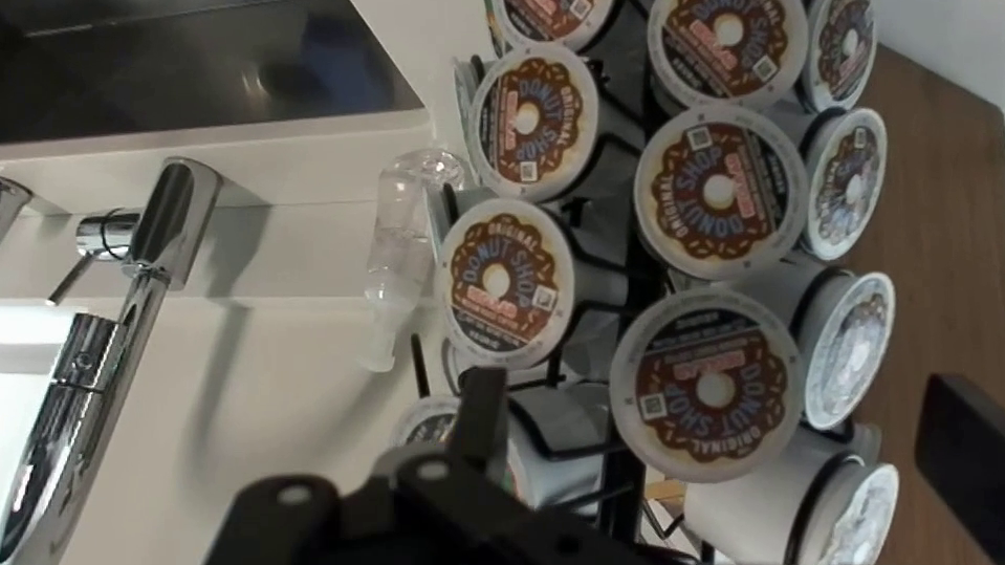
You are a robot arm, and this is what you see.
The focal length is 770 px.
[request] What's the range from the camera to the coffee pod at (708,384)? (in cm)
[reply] 19.8 cm.
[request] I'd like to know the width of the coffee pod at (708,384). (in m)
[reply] 0.050 m.
